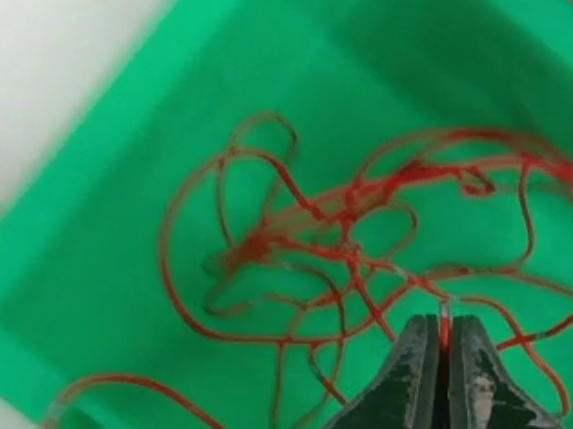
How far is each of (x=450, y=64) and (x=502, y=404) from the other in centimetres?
11.1

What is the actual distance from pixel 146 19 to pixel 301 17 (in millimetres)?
63

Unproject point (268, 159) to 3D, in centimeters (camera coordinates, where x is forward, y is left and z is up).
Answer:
(20.8, 0.4, 1.4)

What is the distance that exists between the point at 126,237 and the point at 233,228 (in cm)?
4.3

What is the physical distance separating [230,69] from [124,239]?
1.64 inches

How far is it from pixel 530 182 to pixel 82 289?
11.3 centimetres

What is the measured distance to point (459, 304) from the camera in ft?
0.69

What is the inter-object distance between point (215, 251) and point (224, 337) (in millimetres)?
22

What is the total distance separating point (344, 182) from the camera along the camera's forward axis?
0.690 feet

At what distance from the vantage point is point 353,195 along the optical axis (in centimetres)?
20.5

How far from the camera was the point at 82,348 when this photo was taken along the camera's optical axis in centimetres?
16.7

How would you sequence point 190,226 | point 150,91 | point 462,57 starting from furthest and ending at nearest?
point 190,226
point 462,57
point 150,91

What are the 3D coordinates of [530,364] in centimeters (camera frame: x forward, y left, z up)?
(20.7, -6.6, -4.1)

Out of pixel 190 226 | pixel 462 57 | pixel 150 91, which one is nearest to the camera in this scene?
pixel 150 91

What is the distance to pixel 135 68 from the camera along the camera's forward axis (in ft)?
0.48

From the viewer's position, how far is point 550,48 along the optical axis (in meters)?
0.13

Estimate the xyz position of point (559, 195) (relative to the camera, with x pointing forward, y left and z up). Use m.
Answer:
(0.204, -0.074, 0.005)

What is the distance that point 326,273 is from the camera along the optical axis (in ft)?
0.69

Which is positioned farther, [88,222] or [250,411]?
[250,411]

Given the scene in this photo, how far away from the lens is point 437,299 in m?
0.21

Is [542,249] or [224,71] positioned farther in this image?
[542,249]

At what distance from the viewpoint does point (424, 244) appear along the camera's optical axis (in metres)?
0.21

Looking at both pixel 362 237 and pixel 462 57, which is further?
pixel 362 237
